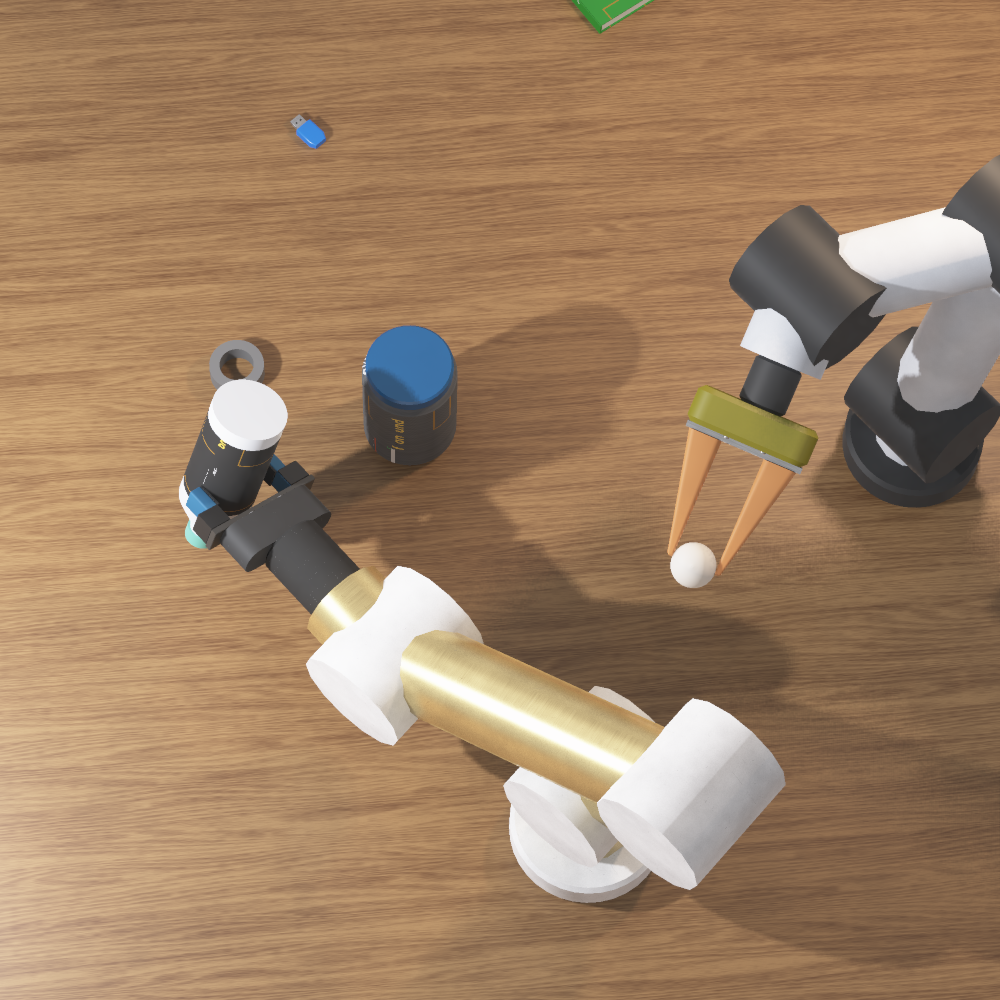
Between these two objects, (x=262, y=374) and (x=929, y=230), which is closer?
(x=929, y=230)

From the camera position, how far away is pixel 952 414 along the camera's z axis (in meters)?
3.278

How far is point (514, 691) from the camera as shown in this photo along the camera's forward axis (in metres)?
3.049

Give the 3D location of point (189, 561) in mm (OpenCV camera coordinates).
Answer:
(-285, 56, 3358)

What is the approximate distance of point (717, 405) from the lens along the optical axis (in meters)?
3.139

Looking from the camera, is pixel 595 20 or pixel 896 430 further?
pixel 595 20

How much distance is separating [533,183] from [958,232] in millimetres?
553

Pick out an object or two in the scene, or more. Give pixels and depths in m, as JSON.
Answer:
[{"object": "bottle", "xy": [234, 448], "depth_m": 3.155}]

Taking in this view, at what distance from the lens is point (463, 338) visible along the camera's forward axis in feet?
11.332

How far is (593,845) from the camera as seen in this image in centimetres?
307.8

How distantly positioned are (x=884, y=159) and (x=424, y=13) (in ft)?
1.552

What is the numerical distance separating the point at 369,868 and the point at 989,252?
0.767 metres

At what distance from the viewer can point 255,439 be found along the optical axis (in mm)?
3146

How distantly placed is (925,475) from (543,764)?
0.506 meters

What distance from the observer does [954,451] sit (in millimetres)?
3313

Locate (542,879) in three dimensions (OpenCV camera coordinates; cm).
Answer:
(3.7, 33.3, 321.2)

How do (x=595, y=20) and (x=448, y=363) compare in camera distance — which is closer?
(x=448, y=363)

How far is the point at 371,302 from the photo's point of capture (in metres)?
3.467
